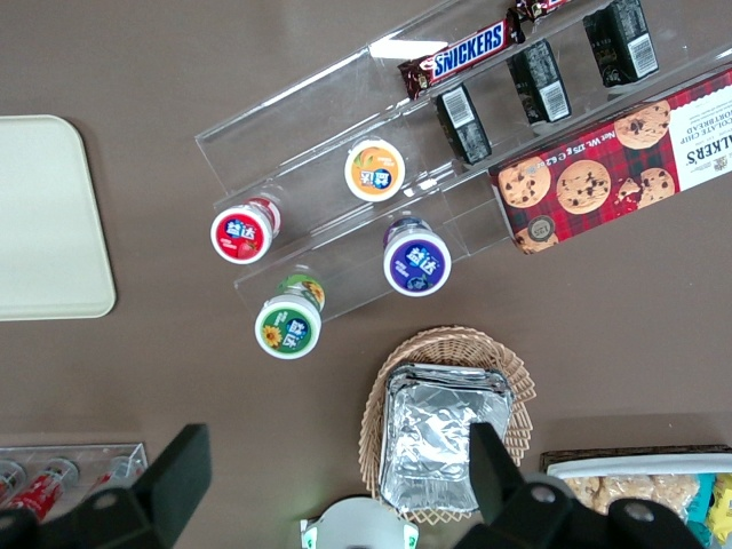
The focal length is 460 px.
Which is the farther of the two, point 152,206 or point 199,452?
point 152,206

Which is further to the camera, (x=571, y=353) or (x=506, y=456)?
(x=571, y=353)

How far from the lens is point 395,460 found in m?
0.578

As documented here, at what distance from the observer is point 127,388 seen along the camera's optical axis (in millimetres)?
648

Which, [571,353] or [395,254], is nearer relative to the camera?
[395,254]

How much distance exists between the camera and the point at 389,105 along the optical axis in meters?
0.534

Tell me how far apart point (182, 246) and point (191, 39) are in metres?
0.245

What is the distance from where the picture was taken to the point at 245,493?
0.689 meters

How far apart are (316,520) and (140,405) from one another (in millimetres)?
311

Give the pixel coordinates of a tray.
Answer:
(46,219)

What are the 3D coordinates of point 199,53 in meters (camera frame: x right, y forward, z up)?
(-0.199, 0.524, 0.251)

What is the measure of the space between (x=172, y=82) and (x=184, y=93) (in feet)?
0.057

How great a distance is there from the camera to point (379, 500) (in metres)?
0.647

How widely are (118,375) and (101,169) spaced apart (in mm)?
285

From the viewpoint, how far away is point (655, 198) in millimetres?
425

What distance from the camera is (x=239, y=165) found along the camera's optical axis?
0.554 m

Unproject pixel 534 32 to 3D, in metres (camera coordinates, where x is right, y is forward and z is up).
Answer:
(0.151, 0.426, 0.223)

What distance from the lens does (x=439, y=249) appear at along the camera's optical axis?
37.7cm
